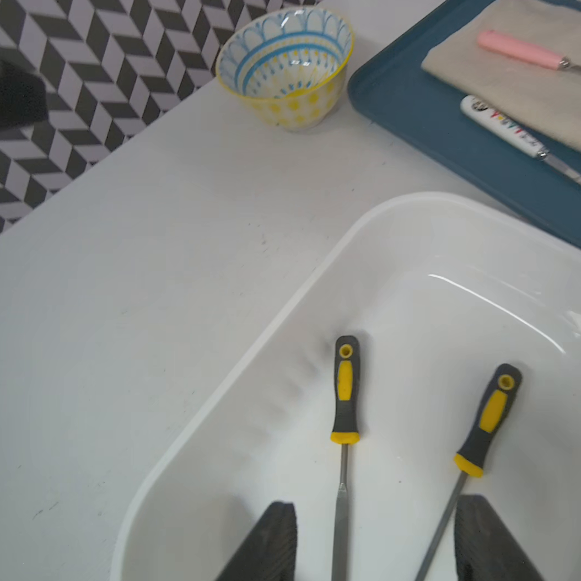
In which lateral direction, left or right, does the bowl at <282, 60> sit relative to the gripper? left
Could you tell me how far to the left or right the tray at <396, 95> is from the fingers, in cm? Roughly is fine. right by 4cm
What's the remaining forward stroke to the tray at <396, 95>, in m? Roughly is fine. 0.32m
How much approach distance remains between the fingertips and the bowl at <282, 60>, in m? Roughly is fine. 0.37m
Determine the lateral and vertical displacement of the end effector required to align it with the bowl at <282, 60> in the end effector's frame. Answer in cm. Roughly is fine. left by 7cm, up by 12cm
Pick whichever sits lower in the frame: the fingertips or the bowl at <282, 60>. the fingertips
